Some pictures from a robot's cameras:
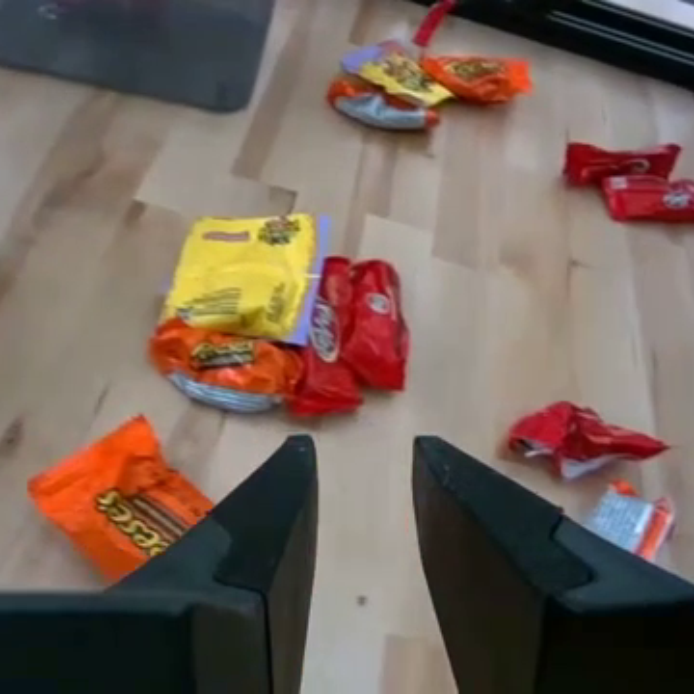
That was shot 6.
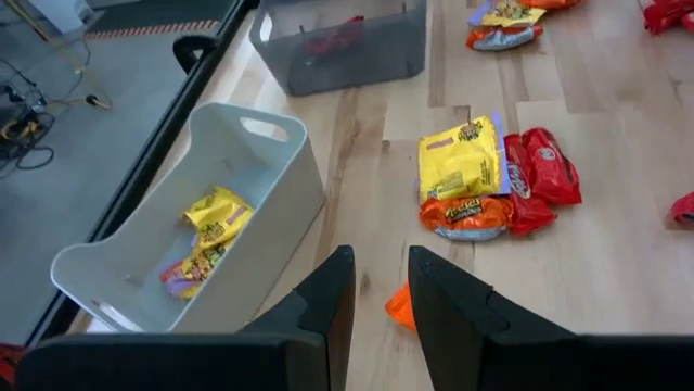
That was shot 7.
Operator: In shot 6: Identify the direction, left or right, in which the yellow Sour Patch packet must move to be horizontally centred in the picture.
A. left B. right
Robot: B. right
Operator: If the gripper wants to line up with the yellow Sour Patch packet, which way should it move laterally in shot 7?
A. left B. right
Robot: B. right
